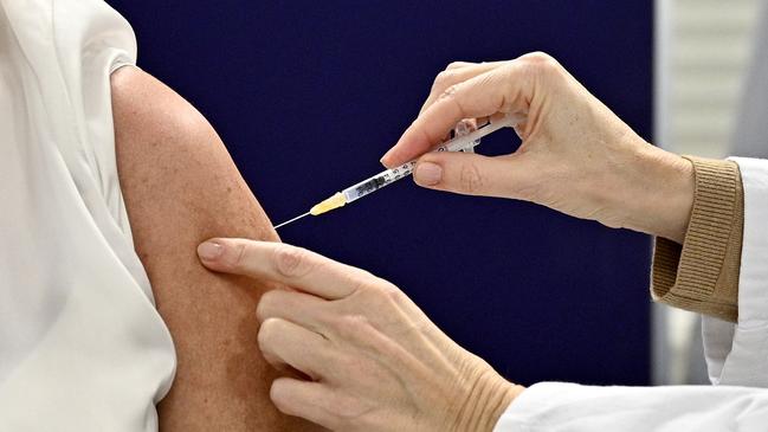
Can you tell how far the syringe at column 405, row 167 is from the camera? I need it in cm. Approximately 91.1 centimetres.
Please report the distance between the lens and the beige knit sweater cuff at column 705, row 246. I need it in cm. Approximately 95.0 centimetres.
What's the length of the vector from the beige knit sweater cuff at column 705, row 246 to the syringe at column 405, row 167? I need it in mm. Approximately 164 millimetres.
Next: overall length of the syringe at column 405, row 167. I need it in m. Approximately 0.132 metres.
